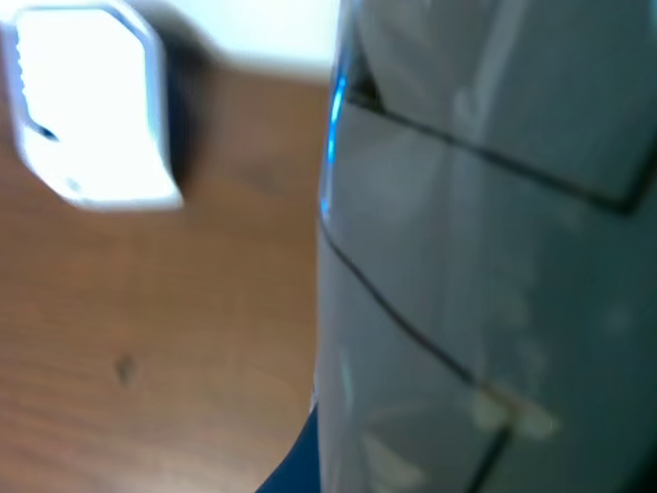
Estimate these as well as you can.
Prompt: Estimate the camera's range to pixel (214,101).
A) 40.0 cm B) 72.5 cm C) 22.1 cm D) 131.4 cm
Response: A

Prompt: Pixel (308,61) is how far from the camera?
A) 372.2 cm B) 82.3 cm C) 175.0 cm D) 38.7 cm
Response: D

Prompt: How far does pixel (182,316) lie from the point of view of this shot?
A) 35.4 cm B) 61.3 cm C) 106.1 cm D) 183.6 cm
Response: A

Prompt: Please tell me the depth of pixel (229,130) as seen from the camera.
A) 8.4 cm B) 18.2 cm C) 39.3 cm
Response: C

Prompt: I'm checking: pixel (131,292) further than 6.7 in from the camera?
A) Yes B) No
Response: A

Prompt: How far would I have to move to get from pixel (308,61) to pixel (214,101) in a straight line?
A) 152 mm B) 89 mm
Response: B

